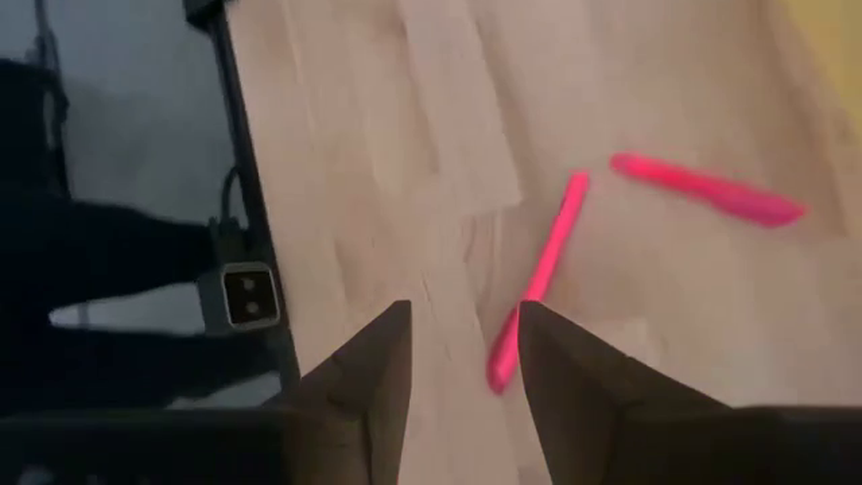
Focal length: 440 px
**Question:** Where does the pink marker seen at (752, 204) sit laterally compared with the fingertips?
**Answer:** From here, 147 mm right.

